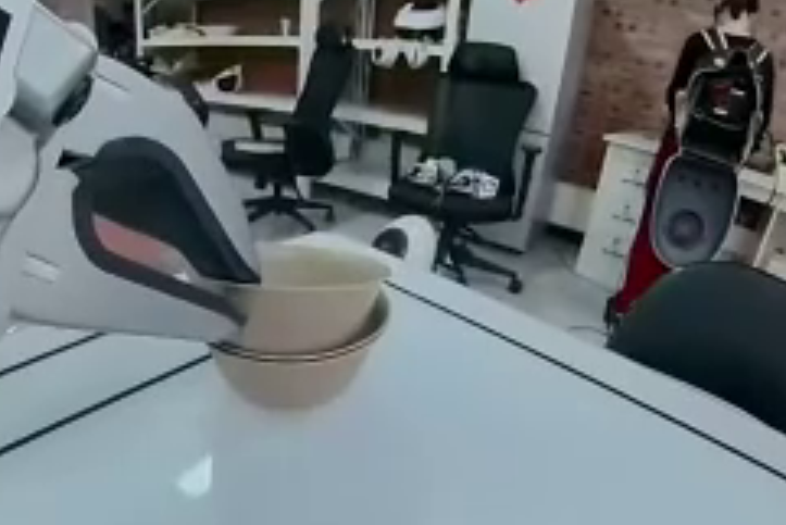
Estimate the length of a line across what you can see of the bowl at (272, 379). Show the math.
True size ≈ 7.7 cm
Edge pixels: (232, 385), (373, 344)
Apparent size = √((373 − 232)² + (385 − 344)²) = 147 px
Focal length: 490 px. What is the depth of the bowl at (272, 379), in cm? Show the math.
Depth = focal length × true size ÷ apparent size = 490 × 7.7 ÷ 147 = 25.7 cm
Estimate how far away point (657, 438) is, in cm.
28.8
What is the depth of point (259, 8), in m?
3.330
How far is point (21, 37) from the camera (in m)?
0.099
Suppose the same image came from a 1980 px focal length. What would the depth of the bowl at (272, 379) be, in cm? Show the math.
Depth = focal length × true size ÷ apparent size = 1980 × 7.7 ÷ 147 = 103.7 cm
